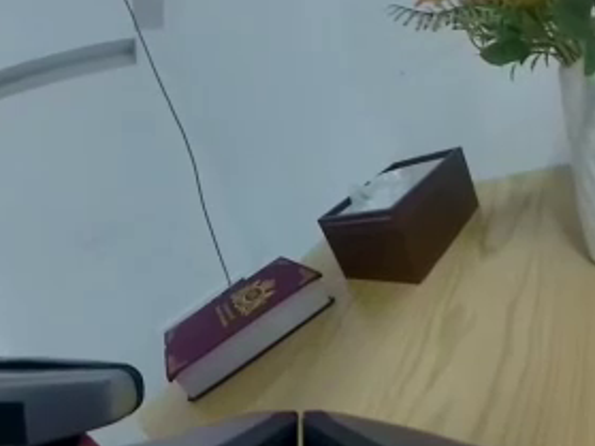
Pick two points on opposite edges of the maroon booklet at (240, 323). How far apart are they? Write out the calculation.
True span ≈ 21.6 cm
Endpoints: (167, 373), (316, 272)
Span in pixels = √((316 − 167)² + (373 − 272)²) = 180 px
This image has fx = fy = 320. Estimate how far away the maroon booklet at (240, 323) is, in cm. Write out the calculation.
Depth = focal length × true span ÷ span in pixels = 320 × 21.6 ÷ 180 = 38.4 cm
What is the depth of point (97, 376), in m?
0.132
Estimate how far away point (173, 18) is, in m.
0.781
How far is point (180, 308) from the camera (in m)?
0.879
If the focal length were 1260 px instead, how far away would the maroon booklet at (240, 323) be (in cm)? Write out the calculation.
Depth = focal length × true span ÷ span in pixels = 1260 × 21.6 ÷ 180 = 151.2 cm
